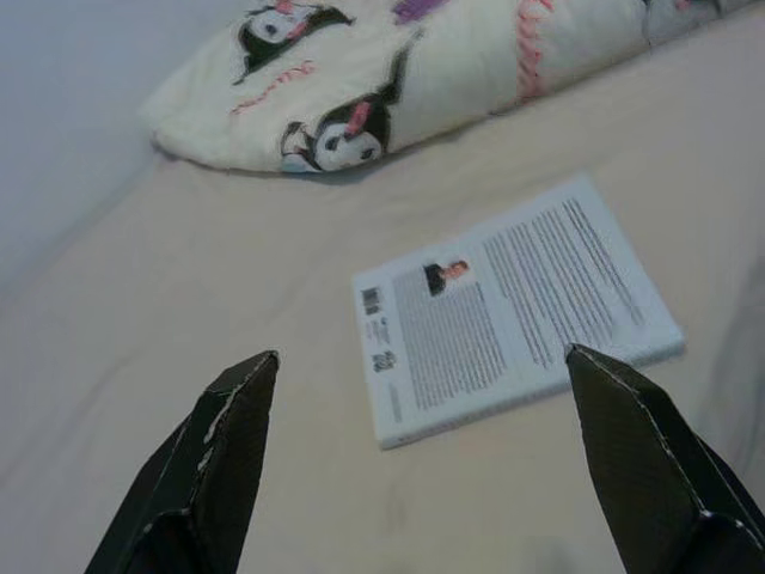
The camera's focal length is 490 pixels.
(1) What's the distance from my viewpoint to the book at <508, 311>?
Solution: approx. 340 mm
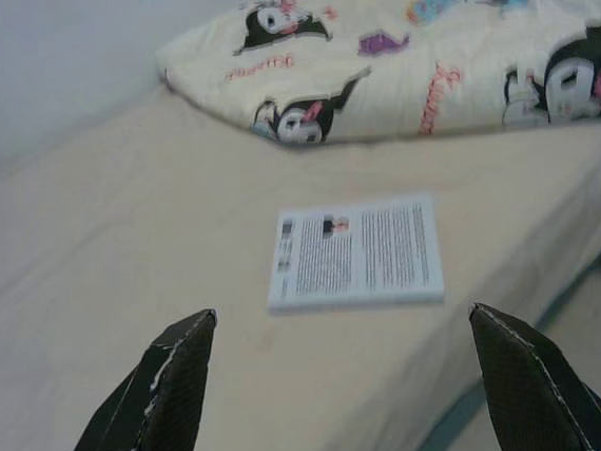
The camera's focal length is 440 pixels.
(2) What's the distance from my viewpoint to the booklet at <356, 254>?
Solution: approx. 524 mm
